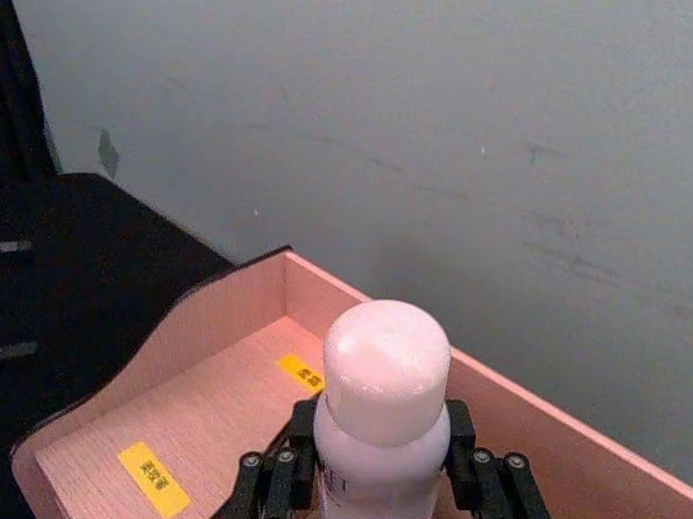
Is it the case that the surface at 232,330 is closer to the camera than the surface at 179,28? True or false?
true
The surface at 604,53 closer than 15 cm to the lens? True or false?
false
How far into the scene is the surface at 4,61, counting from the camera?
About 76.0 cm.
